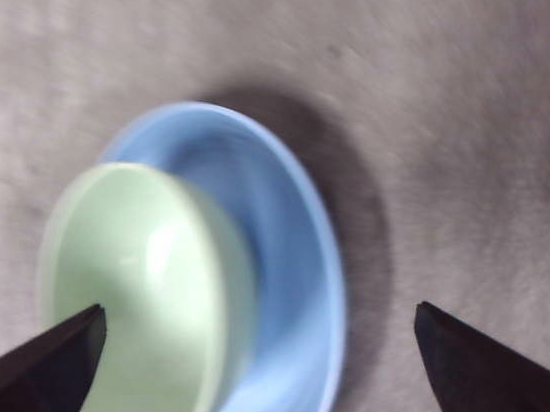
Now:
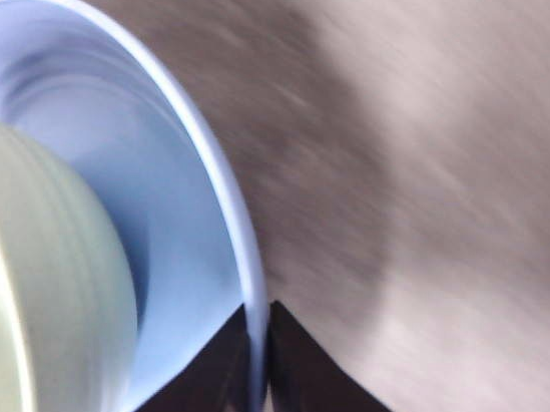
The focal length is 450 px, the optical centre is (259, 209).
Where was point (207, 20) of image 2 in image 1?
[269, 64]
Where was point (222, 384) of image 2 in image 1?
on the gripper
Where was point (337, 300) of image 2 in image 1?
[365, 250]
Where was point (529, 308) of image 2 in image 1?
[502, 230]
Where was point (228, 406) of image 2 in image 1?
on the gripper
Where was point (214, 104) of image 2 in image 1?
[273, 121]
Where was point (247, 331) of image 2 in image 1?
on the gripper
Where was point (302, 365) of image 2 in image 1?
on the gripper
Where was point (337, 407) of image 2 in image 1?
on the gripper
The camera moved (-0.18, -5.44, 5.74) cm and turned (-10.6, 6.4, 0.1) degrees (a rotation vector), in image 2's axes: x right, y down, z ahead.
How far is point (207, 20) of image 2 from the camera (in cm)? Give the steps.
Match in image 1: (269, 64)
Lens distortion: small
With the camera's turn undone = (269, 64) rotated by (10.6, -6.4, -0.1) degrees = (217, -36)
Parallax in y = -36 - 20 = -56 px
Pixels from centre = -36 - 209 = -245 px
Depth = (focal length * move down - pixels from centre * move ahead) / parallax = (450 * (-5.44) - (-245) * 5.74) / (-56) = (-2448 - (-1406.3)) / (-56) = -1041.7 / (-56) = 18.6 cm
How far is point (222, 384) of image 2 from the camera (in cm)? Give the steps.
Match in image 1: it moves with the camera, so can't triangulate
Estimated depth ~ 8.1 cm
